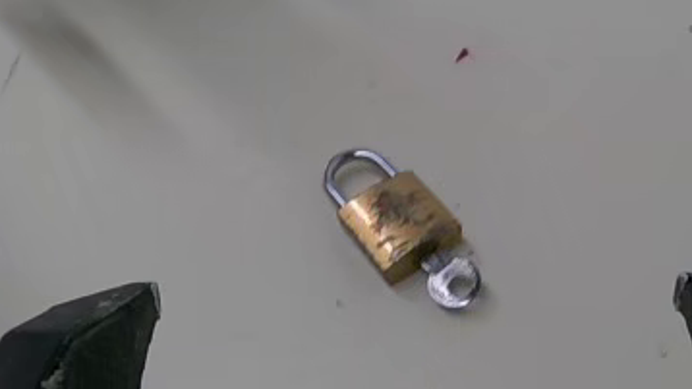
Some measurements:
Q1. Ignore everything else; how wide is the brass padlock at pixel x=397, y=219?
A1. Roughly 2.1 centimetres

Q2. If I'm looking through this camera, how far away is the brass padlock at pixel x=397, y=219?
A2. Roughly 17.8 centimetres

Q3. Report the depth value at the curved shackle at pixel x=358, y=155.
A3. Roughly 20.0 centimetres

